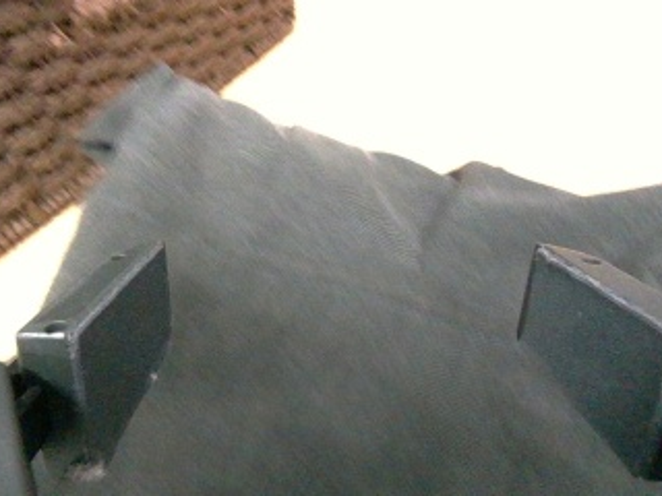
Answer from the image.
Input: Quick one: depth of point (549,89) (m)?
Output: About 0.274 metres
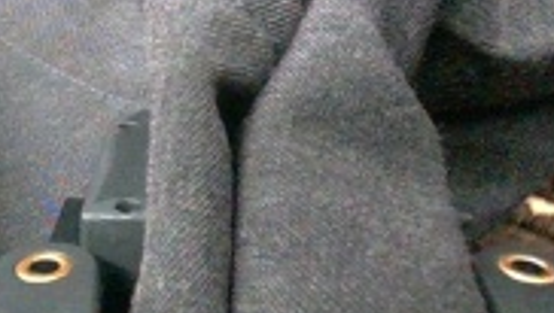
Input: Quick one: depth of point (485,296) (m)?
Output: About 0.077 metres
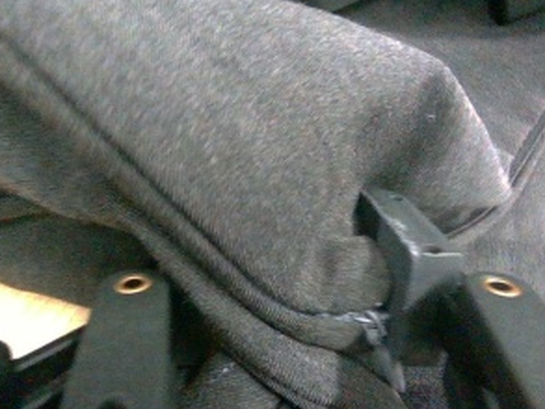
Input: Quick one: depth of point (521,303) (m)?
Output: About 0.066 metres
